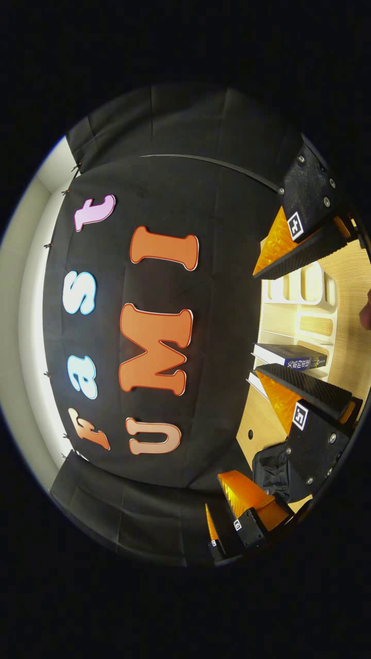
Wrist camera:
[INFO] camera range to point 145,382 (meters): 0.61
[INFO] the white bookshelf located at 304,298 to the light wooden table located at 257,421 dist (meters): 0.61
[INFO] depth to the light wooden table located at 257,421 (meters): 0.62
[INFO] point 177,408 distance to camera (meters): 0.67
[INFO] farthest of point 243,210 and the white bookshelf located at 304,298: point 243,210
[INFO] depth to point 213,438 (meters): 0.75
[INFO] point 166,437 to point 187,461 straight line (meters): 0.27
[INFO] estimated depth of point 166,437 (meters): 0.69
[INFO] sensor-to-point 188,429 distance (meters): 0.70
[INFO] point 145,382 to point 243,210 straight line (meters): 0.90
